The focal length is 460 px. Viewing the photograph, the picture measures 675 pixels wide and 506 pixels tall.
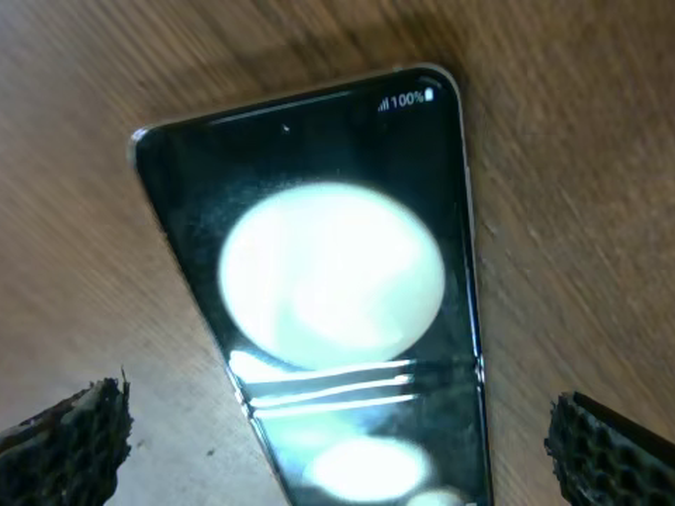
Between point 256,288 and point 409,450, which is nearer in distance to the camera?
point 256,288

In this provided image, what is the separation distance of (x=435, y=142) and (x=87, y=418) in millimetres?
86

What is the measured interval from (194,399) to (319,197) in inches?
3.32

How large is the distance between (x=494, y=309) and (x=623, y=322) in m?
0.038

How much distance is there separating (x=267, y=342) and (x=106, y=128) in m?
0.066

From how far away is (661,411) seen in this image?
0.143 m

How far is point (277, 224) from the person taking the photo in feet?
0.355

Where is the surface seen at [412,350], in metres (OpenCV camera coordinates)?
(0.021, 0.027, 0.126)

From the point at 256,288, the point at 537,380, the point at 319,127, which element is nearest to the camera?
the point at 319,127

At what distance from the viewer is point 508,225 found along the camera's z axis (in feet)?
0.374

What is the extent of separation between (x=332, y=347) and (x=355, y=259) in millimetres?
29

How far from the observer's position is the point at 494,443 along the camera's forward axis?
0.499 ft

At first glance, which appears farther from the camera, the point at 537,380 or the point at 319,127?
the point at 537,380

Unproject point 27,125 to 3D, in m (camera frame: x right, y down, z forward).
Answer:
(-0.072, -0.029, 0.107)

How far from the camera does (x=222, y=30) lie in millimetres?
95

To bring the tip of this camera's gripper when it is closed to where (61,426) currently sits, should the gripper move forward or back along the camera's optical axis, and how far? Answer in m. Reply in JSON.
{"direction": "back", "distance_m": 0.021}

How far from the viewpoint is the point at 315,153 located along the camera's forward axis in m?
0.100

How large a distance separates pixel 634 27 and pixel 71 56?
0.119 m

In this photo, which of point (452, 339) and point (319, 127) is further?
point (452, 339)

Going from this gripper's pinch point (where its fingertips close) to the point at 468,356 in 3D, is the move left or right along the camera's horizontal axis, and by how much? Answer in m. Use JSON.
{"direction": "right", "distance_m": 0.036}

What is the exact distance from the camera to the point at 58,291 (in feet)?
0.422

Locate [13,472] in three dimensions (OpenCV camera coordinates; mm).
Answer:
(-45, 31, 65)

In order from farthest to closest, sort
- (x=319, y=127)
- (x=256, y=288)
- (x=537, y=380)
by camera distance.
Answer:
(x=537, y=380)
(x=256, y=288)
(x=319, y=127)

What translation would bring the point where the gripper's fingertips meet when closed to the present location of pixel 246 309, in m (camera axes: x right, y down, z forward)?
(-0.025, -0.019, 0.026)

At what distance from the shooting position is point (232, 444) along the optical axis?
156 millimetres

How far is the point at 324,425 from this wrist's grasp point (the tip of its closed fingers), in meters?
0.051

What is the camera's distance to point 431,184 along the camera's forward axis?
103 mm
